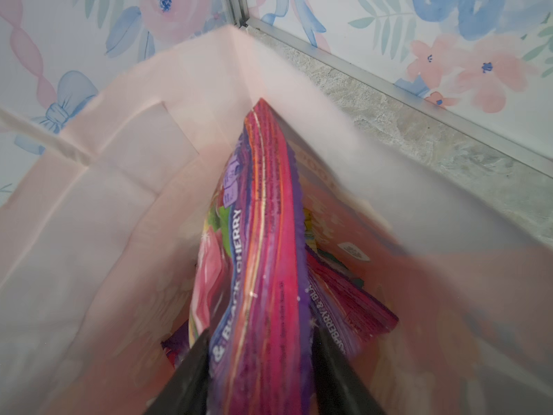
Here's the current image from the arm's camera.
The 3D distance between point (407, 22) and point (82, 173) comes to 418 mm.
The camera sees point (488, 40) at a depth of 292 mm.
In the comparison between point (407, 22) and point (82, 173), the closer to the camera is point (82, 173).
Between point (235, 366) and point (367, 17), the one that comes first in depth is point (235, 366).
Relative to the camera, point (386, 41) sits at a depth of 364 mm.
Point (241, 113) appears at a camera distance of 106 mm.
